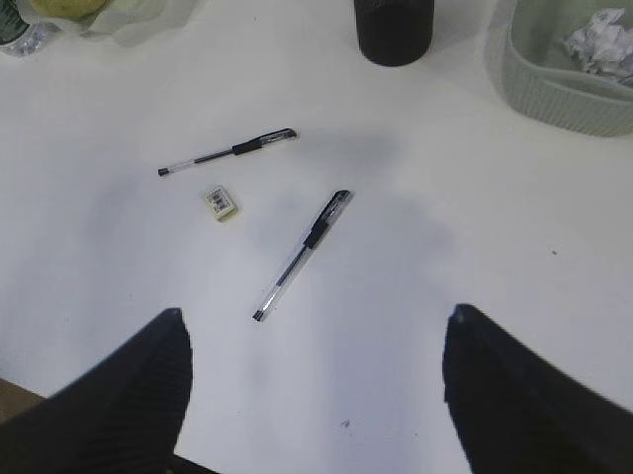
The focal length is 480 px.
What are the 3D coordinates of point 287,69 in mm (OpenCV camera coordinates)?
(-35, -166, 541)

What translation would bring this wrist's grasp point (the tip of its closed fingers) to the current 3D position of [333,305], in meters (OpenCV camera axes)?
(0.015, 0.055, 0.323)

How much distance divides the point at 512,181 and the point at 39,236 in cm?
48.9

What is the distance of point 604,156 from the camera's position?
1.471 ft

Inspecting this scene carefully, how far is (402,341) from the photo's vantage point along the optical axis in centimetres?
42.4

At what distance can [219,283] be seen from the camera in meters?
0.47

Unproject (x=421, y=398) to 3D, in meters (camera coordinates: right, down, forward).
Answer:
(0.086, 0.150, 0.406)

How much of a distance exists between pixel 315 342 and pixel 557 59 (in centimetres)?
36.3

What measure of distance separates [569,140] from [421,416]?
0.937 feet

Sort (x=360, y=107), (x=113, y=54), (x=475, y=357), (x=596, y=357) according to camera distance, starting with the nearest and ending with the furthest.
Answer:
(x=475, y=357), (x=596, y=357), (x=360, y=107), (x=113, y=54)

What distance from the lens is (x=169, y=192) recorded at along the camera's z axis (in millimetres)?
515

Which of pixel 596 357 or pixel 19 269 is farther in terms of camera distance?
pixel 19 269

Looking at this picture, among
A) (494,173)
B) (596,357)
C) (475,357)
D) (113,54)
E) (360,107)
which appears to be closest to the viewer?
(475,357)

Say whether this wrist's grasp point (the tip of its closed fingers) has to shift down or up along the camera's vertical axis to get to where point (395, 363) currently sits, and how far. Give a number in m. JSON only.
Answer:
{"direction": "down", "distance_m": 0.100}

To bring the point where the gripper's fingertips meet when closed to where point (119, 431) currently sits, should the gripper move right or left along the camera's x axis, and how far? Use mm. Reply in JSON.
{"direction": "left", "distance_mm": 32}

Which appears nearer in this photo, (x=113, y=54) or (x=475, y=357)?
(x=475, y=357)

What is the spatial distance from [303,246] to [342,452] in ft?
0.60

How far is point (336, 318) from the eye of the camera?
17.32 inches

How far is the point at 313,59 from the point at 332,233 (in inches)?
8.06

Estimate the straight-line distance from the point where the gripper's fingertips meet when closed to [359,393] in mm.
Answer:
322

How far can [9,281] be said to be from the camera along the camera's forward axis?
512 millimetres

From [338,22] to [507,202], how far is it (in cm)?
27.6

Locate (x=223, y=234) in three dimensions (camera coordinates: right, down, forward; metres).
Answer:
(-0.096, 0.016, 0.487)

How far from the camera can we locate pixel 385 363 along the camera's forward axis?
0.42 m

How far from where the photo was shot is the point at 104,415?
2.96 inches

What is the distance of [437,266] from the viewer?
1.445ft

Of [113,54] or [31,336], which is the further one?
[113,54]
